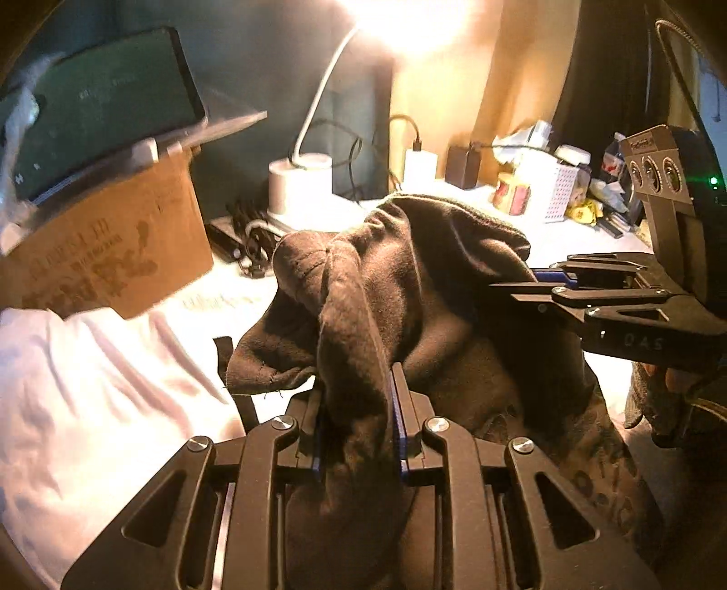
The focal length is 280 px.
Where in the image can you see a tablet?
(96, 100)

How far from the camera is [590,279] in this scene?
0.129 meters

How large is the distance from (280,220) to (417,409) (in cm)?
30.1

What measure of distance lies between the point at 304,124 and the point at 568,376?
0.367 metres

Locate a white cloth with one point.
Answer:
(91, 409)

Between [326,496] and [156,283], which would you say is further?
[156,283]

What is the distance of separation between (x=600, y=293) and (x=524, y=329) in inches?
1.98

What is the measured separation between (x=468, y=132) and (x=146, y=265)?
475 millimetres

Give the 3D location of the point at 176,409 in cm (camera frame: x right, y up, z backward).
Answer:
(-11.3, -6.7, -13.2)

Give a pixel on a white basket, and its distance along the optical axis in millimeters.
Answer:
[559, 191], 365 millimeters

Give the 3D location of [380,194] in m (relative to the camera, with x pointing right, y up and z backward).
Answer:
(0.030, 0.167, -0.420)

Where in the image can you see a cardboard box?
[114, 254]

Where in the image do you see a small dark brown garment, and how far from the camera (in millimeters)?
[436,291], 137 millimeters

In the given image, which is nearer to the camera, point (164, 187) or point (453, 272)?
point (453, 272)

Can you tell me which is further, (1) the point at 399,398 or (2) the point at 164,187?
(2) the point at 164,187

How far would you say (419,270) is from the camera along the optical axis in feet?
0.440

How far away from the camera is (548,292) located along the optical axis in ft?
0.410

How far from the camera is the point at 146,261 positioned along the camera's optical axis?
190 millimetres

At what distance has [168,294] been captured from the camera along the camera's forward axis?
22.7cm

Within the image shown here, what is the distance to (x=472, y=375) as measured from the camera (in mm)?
133

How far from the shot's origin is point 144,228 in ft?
0.572

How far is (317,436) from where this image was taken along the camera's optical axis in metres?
0.077
